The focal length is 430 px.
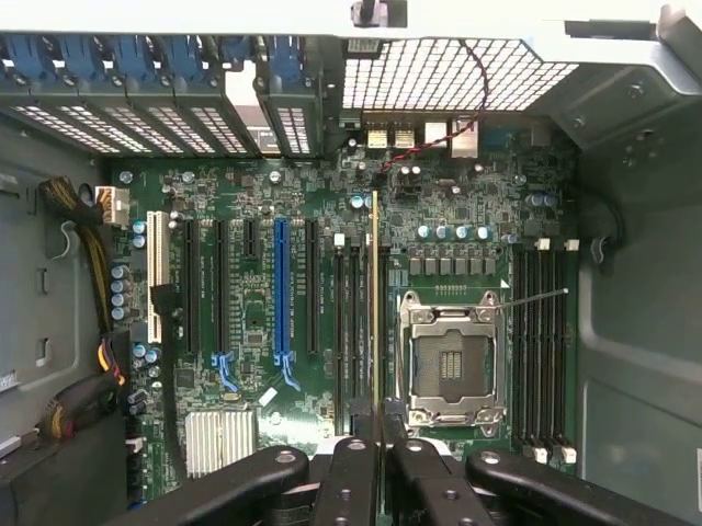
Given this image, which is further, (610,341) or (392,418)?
(610,341)

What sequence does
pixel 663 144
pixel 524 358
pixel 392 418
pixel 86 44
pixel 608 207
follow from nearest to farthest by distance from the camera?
pixel 392 418
pixel 86 44
pixel 663 144
pixel 608 207
pixel 524 358

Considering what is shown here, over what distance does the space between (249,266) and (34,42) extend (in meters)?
0.165

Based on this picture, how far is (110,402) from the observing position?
0.265 metres

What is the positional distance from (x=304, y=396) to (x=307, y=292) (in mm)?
72

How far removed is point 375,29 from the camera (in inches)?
5.86

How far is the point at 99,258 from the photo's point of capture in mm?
276

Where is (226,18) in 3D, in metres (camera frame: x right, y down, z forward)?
(-0.042, -0.085, 0.145)

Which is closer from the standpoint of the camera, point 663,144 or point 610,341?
point 663,144

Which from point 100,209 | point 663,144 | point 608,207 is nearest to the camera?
point 663,144

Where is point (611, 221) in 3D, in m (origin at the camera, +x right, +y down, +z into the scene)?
(0.167, -0.030, 0.273)

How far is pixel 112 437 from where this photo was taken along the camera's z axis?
25.6 cm

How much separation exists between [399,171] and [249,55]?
0.136 metres

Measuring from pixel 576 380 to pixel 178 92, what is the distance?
309 mm

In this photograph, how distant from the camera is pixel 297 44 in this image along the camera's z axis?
0.174m

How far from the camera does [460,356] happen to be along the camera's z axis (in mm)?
299

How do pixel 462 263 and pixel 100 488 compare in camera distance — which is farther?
pixel 462 263

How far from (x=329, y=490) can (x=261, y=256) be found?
0.731 ft

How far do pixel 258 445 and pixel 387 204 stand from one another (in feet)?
0.618

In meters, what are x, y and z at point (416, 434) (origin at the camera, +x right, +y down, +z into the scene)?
(0.046, 0.115, 0.299)

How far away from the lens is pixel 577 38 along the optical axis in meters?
0.173

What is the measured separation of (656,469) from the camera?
9.24 inches

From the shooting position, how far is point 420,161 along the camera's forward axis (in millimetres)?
300
